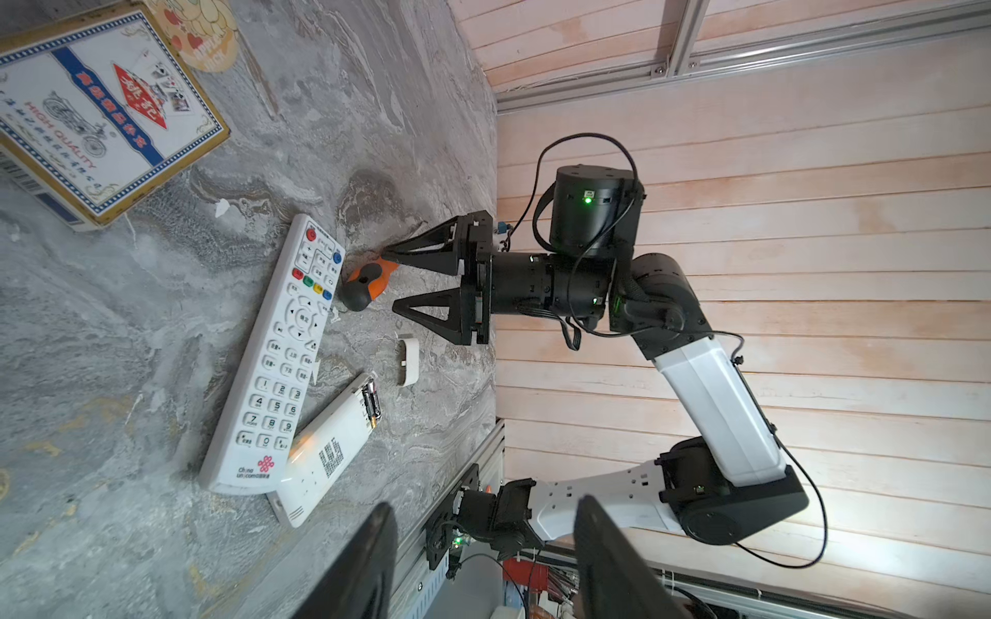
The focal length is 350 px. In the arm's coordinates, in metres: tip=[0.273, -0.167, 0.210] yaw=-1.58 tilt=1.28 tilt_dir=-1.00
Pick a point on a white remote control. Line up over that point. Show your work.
White remote control: pixel (252, 437)
Spot straight below the gripper: (69, 454)
Offset right in the image ≈ 0.072 m
Offset up in the image ≈ -0.007 m (as if seen from straight overhead; perspective puts the point's pixel above the landing spot)
Image right, in the arm's axes = (cos(yaw), sin(yaw)) = (cos(-1.58), sin(-1.58)) = (-0.009, -1.000)
Image up, in the arm's axes = (-sin(yaw), cos(yaw)) = (1.000, -0.009)
Move = offset right × image right + offset up × image up = 0.072 × (-0.009, -1.000) + (-0.007) × (1.000, -0.009) = (-0.008, -0.072) m
Goal = tip + move = (0.273, -0.167) + (-0.008, -0.072) = (0.265, -0.239) m
Length of the move = √((-0.008)² + (-0.072)²) = 0.072 m
Lined up to begin with (within 0.02 m)? 0.072 ≥ 0.02, so no
